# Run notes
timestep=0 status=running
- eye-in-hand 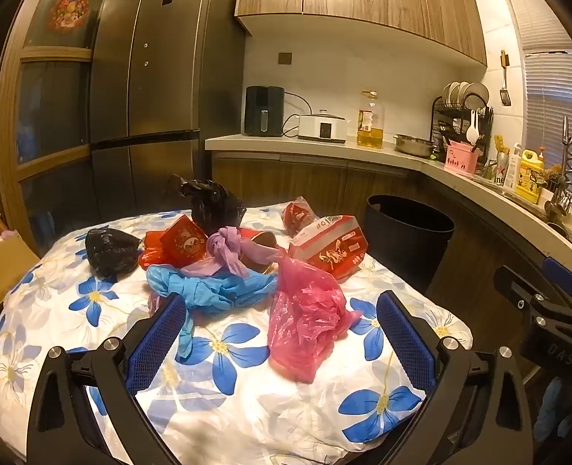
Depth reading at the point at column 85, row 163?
90.2cm or so.
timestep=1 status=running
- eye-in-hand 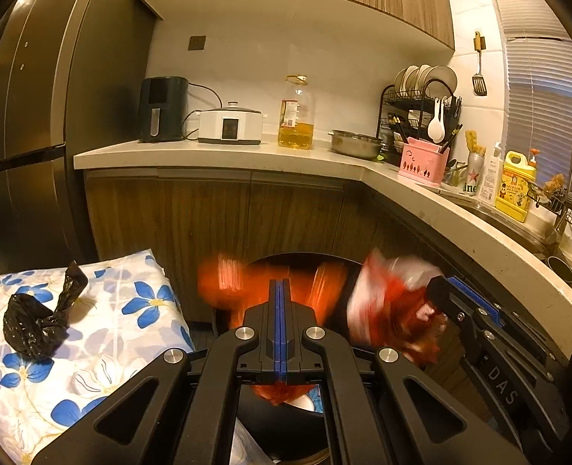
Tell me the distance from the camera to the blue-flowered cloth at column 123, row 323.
It's about 23.6cm away.
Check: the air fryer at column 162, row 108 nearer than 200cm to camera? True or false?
True.
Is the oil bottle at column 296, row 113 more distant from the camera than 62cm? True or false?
True.
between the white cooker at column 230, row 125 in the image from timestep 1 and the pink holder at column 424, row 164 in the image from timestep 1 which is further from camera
The white cooker sits farther back.
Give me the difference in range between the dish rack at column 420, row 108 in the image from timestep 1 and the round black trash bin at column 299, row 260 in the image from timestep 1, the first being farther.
Just about 46.1cm.
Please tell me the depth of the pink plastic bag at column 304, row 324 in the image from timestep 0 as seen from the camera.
It's about 21.8cm away.
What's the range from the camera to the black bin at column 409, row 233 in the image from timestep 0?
Somewhere near 39.7cm.
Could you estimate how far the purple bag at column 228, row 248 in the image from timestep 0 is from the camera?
Approximately 28.7cm.
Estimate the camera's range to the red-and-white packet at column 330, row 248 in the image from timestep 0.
35.5cm or so.
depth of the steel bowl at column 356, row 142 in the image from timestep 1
Roughly 96.3cm from the viewpoint.
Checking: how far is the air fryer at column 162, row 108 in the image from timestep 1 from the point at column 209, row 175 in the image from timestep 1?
They're about 47.2cm apart.
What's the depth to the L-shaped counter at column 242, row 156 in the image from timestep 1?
Somewhere near 61.9cm.
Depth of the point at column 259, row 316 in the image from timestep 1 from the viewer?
Roughly 9.6cm from the viewpoint.
